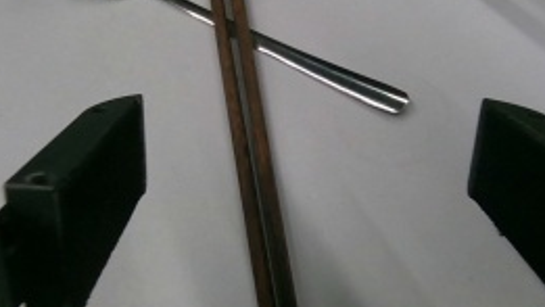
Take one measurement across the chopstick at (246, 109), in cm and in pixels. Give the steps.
True span ~ 1.2 cm
Opposite edges: (229, 112), (262, 107)
Span in pixels = sqrt((262 - 229)**2 + (112 - 107)**2) = 33 px
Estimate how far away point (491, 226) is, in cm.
13.3
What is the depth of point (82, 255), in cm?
7.1
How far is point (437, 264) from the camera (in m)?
0.13
